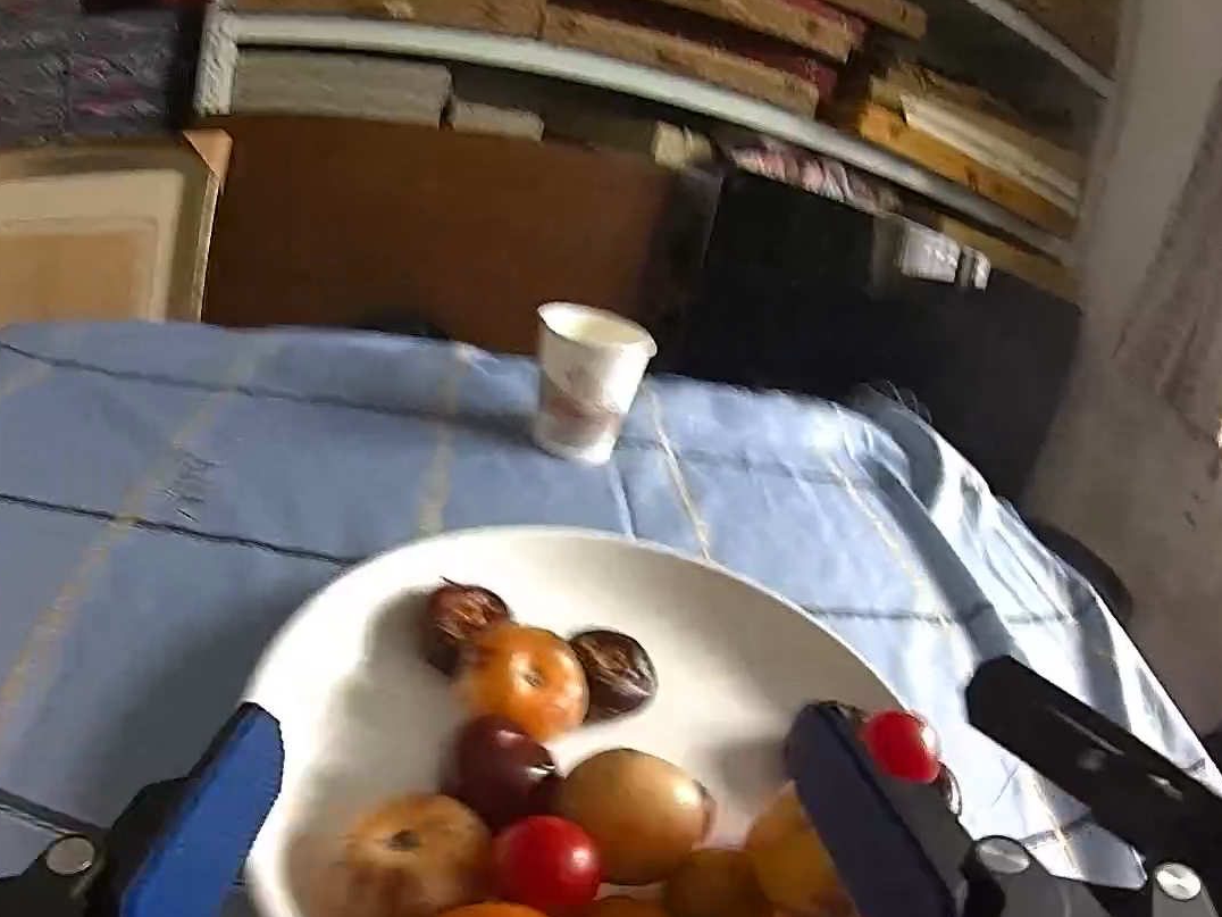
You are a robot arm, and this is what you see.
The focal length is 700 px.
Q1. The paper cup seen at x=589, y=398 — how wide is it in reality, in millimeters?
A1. 65 millimeters

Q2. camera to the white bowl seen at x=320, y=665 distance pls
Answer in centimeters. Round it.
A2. 24 centimeters

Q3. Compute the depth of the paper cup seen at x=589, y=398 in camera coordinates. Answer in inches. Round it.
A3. 17 inches

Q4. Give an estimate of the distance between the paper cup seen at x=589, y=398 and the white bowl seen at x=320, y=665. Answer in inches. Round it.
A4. 10 inches

